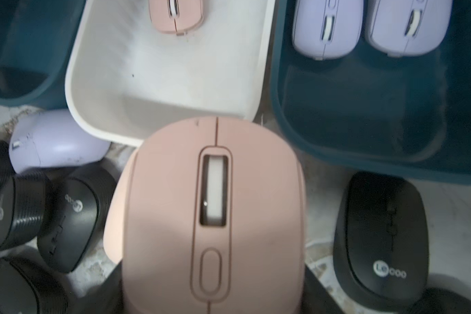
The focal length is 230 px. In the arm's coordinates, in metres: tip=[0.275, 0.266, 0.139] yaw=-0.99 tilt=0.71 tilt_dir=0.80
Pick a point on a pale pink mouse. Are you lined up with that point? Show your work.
Pale pink mouse: pixel (213, 209)
Going straight down, the gripper lands at: (212, 260)
Error right in the picture ≈ 0.006 m
Error up in the picture ≈ 0.022 m
Picture right, in the arm's axes = (cos(yaw), sin(yaw)) = (cos(-0.99), sin(-0.99)) = (0.549, -0.836)
Picture up, in the arm's axes = (-sin(yaw), cos(yaw)) = (0.836, 0.549)
Move = error right × picture right + error up × picture up = 0.006 × (0.549, -0.836) + 0.022 × (0.836, 0.549) = (0.022, 0.007) m
Target = tip + move = (0.275, 0.266) + (0.022, 0.007) = (0.297, 0.273) m
Distance to move = √(0.022² + 0.007²) = 0.023 m
Lined up (within 0.02 m)? 0.023 ≥ 0.02, so no
